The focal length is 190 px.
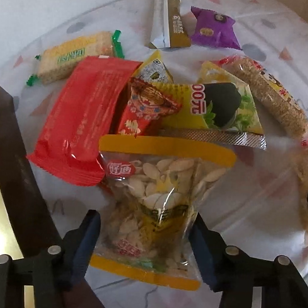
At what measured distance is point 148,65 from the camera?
0.423 ft

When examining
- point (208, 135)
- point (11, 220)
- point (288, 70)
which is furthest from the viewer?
point (288, 70)

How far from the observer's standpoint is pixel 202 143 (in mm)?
96

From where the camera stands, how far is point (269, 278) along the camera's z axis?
0.054m

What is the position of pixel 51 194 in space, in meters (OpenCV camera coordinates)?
(-0.083, 0.032, 0.133)

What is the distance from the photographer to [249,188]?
0.125 meters

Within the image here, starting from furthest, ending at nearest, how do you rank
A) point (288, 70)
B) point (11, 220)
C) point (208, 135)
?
1. point (288, 70)
2. point (208, 135)
3. point (11, 220)

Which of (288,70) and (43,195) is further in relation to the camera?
(288,70)

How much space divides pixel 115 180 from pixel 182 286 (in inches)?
3.06

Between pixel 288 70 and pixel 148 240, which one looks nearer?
pixel 148 240

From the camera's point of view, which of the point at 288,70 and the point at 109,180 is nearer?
the point at 109,180

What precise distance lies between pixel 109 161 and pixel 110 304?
109mm

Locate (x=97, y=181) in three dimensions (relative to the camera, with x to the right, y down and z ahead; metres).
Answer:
(-0.032, 0.015, 0.101)

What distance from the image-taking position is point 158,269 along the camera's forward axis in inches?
3.72

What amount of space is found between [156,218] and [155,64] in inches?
4.19

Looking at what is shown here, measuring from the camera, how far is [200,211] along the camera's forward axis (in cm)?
12.3

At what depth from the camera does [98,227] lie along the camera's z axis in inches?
3.92

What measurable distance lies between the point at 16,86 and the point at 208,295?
0.989 ft

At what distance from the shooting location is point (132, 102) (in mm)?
111

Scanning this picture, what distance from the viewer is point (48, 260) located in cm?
5.9

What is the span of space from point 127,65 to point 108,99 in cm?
3.9

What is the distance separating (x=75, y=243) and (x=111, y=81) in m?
0.109

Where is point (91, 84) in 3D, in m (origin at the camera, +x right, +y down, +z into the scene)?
(-0.046, -0.052, 0.126)
